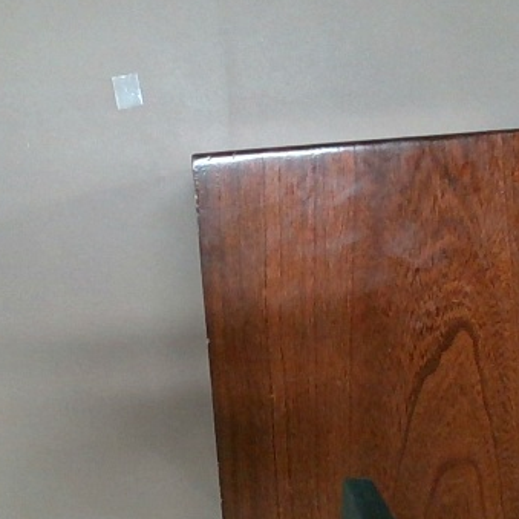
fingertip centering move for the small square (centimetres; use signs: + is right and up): (-6, 19)
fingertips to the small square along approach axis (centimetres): 40
